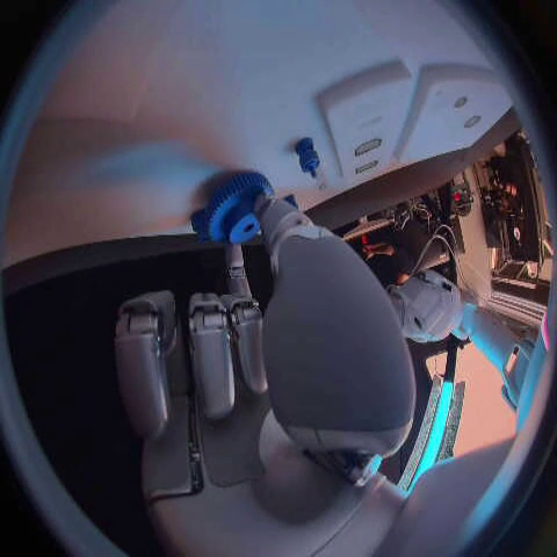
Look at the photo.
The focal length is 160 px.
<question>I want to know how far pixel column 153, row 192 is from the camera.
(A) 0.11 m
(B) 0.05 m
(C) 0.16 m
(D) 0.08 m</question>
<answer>D</answer>
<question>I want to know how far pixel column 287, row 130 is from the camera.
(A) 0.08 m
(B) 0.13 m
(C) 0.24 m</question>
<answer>A</answer>
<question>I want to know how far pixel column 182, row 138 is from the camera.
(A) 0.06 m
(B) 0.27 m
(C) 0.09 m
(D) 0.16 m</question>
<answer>A</answer>
